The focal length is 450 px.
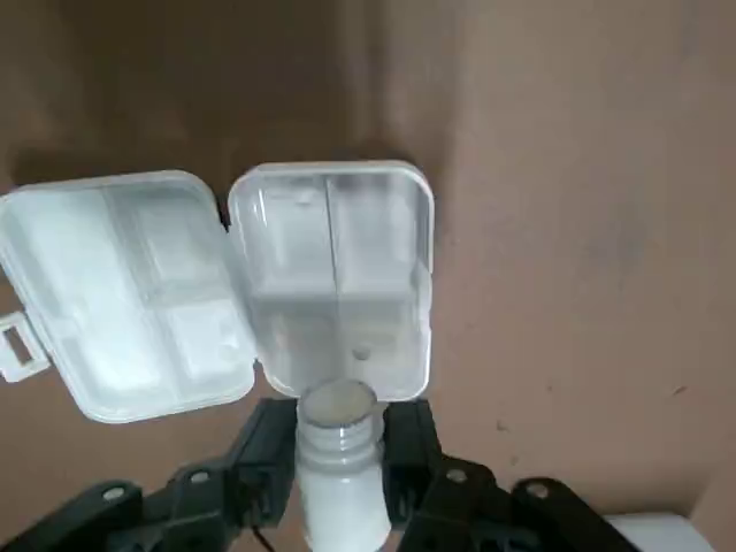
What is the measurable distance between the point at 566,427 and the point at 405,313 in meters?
0.151

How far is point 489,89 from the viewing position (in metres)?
0.160

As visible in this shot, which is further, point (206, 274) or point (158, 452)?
point (158, 452)

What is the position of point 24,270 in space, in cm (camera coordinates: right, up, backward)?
(-12.4, 0.4, -15.7)

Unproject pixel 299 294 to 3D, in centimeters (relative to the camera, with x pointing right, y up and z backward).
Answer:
(-2.9, -0.6, -18.1)

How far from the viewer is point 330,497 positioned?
123 millimetres

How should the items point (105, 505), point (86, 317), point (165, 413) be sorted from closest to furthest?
point (105, 505), point (86, 317), point (165, 413)

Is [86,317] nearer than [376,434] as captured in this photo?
No

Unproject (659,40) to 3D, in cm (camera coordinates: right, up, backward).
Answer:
(10.2, 8.5, -15.6)

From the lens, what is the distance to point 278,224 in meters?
0.167

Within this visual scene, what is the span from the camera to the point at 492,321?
0.217 metres

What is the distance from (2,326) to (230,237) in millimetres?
84

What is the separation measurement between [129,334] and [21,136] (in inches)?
3.25

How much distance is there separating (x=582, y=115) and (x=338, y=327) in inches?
4.98

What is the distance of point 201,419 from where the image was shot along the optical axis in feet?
0.781

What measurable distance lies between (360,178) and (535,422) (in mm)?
187

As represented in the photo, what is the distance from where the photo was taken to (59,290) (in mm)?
167

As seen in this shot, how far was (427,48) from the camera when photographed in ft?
0.500

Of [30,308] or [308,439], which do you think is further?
[30,308]

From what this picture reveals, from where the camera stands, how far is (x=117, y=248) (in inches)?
6.48

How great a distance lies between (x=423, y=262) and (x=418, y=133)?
0.159 feet

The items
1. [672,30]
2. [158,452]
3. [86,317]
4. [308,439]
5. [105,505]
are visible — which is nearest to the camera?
[105,505]

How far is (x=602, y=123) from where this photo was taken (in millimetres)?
170
